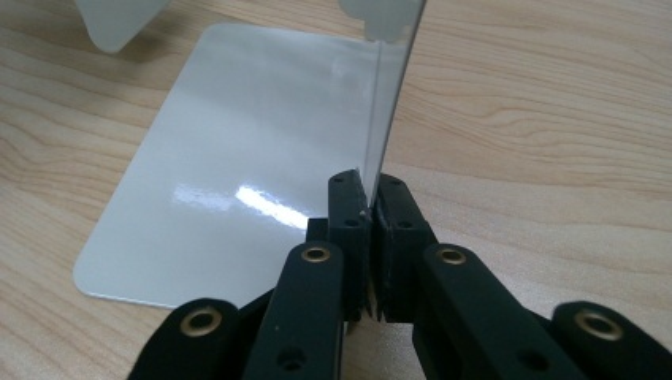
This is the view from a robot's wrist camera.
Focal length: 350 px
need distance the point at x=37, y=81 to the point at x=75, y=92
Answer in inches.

0.8 in

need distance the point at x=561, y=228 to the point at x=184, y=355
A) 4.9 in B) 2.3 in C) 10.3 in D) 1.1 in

A) 4.9 in

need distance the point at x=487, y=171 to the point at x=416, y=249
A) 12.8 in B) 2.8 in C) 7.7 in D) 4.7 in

B) 2.8 in

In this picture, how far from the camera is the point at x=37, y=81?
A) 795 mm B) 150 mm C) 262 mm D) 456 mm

B) 150 mm

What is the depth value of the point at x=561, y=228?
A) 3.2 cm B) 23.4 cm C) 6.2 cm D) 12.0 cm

D) 12.0 cm

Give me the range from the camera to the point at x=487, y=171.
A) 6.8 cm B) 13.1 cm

B) 13.1 cm

